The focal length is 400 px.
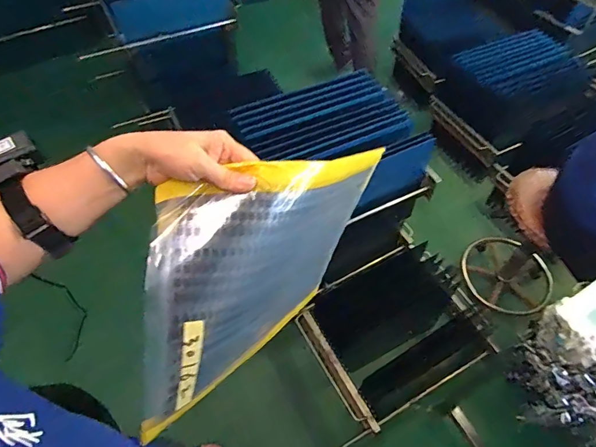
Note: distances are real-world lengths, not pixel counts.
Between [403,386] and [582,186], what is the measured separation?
701 mm

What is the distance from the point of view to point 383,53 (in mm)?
2293

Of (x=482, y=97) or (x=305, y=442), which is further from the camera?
(x=482, y=97)

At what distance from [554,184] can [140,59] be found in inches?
60.90

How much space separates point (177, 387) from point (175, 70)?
1608 millimetres

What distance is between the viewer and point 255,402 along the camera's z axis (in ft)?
4.152

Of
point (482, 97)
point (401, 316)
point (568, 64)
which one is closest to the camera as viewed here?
point (401, 316)

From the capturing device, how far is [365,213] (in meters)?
1.089

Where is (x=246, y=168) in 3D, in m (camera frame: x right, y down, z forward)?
(-0.052, -0.056, 0.414)

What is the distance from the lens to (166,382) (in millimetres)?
415

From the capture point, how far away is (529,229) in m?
1.063

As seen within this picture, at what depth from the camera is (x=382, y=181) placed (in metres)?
1.081

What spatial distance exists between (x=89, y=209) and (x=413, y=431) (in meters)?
1.201

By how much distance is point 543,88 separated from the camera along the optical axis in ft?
6.145

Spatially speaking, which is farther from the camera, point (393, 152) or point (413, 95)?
point (413, 95)

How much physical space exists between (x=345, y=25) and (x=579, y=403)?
2.219 metres

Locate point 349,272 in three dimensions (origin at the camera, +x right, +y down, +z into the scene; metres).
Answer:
(0.173, 0.163, 1.342)

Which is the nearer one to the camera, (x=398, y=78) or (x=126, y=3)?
(x=126, y=3)

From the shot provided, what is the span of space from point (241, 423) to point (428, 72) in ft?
5.783

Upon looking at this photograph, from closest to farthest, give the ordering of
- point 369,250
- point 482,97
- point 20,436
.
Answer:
point 20,436 → point 369,250 → point 482,97

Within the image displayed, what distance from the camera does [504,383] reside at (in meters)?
1.124

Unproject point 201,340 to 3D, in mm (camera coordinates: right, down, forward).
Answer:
(-100, 121, 423)

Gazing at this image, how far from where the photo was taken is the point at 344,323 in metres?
1.217
